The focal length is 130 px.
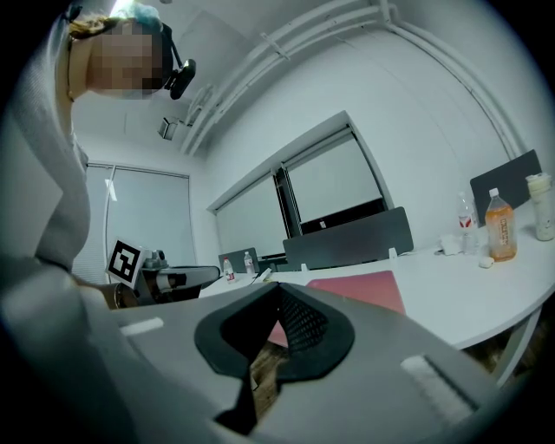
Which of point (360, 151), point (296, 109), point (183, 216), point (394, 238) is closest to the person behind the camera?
point (394, 238)

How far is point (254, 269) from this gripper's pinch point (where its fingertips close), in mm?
1132

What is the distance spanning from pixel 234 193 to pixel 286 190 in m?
0.759

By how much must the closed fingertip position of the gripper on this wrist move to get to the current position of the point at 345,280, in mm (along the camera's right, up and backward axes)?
(297, -224, -410)

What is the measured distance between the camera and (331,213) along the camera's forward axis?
995 mm

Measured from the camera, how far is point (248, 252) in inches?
45.60

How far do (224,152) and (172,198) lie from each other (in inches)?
39.03

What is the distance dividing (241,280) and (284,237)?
0.532 m

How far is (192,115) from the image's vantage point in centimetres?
157.6

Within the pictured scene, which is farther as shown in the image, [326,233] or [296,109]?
[296,109]

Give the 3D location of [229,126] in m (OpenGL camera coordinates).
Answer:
(-0.765, 1.383, -1.642)

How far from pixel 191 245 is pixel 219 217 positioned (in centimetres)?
59.4

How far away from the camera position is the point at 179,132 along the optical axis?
1.580m

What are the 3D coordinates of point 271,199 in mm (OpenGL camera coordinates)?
(-87, 187, -1294)

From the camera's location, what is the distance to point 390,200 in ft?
2.088

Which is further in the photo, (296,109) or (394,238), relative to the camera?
(296,109)

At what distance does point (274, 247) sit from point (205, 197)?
1.471 metres

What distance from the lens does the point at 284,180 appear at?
4.205ft

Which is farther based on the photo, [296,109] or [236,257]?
[236,257]

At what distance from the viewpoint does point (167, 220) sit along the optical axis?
4.640ft

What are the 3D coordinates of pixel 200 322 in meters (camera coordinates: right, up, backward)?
(-0.037, -0.048, -0.045)

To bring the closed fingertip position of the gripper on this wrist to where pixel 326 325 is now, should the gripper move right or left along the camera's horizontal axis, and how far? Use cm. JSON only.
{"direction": "right", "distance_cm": 3.0}

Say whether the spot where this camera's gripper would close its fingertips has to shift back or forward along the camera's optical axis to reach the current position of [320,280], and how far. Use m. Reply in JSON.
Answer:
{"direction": "forward", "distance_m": 0.505}

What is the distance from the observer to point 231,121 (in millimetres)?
1604

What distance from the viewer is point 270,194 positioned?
1.308 metres

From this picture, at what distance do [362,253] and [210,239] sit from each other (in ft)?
6.251

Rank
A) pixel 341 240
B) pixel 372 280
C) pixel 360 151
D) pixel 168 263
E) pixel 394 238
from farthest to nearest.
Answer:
1. pixel 168 263
2. pixel 360 151
3. pixel 341 240
4. pixel 394 238
5. pixel 372 280
